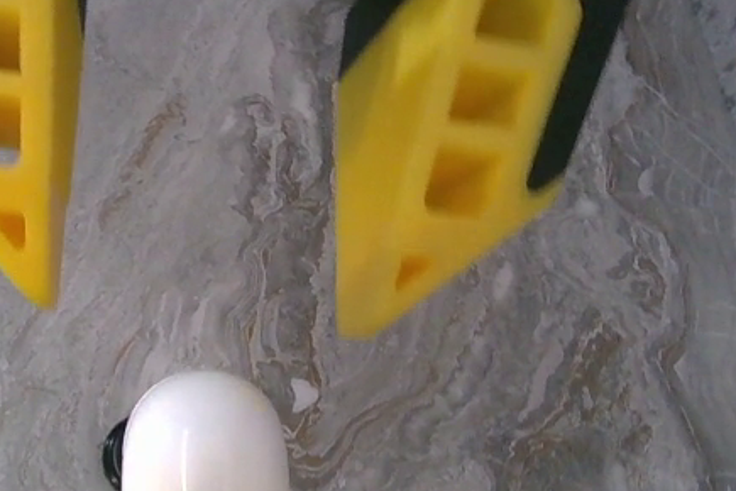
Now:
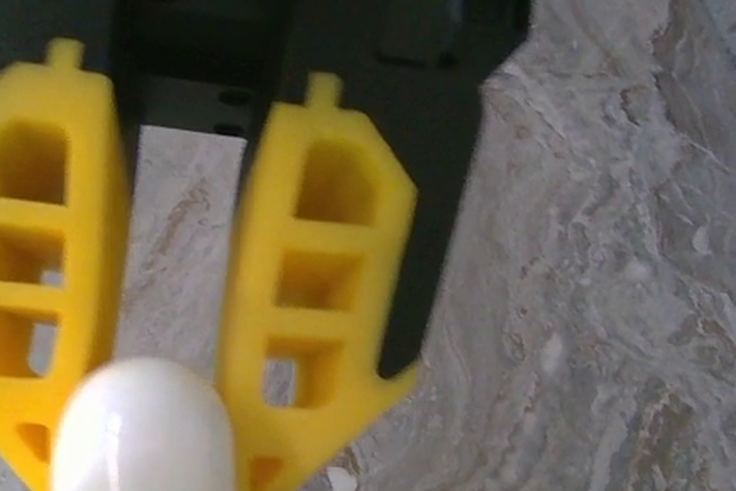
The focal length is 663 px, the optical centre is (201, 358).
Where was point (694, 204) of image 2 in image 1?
[643, 146]
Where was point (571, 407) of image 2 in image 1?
[516, 331]
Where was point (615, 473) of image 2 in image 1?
[549, 393]
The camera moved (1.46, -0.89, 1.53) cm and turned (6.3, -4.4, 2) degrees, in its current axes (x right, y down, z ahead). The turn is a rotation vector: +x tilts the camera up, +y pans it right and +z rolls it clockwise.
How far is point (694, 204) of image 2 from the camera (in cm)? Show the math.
Same point in image 1: (643, 146)
Lens distortion: small
Without the rotation = (643, 146) rotated by (-6.3, 4.4, -2) degrees = (699, 198)
Shift in y = 198 − 204 = -6 px, too small to triangulate
Depth ≈ 51.5 cm
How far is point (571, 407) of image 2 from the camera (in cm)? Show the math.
Same point in image 1: (516, 331)
Lens distortion: small
Without the rotation = (516, 331) rotated by (-6.3, 4.4, -2) degrees = (581, 392)
Shift in y = 392 − 407 = -15 px
Pixels from centre = 392 − 358 = 34 px
Depth = (focal length × move down − pixels from centre × move ahead) / shift = (663 × (-0.89) − 34 × 1.53) / (-15) = (-590.07 − 52.02) / (-15) = -642.09 / (-15) = 42.8 cm
